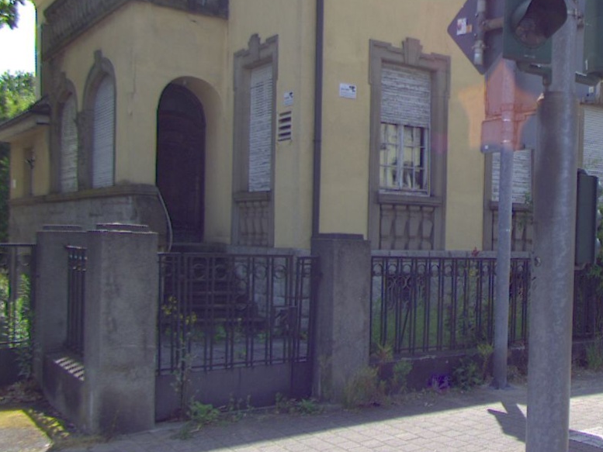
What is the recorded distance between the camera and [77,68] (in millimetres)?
15810

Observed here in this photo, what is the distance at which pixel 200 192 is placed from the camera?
1441 cm

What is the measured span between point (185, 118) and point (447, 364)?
8.27 meters

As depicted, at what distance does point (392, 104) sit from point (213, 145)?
349 centimetres

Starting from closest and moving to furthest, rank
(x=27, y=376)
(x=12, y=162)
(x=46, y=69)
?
(x=27, y=376)
(x=46, y=69)
(x=12, y=162)

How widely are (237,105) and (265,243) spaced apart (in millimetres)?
2428

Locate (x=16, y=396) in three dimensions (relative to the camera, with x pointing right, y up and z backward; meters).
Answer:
(-2.51, -1.49, -7.43)

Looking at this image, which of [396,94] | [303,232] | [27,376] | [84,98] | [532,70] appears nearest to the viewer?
[532,70]

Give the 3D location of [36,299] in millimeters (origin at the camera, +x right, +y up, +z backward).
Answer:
(-2434, -678, -7784)

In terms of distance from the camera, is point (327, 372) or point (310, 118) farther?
point (310, 118)

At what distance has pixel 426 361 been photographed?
7345mm

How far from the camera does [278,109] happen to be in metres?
11.9

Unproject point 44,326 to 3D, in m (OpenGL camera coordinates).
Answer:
(-2.32, -0.90, -7.64)

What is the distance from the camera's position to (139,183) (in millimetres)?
12955

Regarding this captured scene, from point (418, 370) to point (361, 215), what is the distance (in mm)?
4800

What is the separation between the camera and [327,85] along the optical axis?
11541 millimetres

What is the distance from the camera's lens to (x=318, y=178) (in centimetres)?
1133

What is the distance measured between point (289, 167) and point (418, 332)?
11.0 feet

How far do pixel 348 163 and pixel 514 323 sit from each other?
4.13m

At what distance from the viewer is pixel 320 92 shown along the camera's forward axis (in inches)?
446

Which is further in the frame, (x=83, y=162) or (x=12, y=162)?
(x=12, y=162)

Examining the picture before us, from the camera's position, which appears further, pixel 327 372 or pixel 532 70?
pixel 327 372

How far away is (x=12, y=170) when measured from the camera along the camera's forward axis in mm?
20993
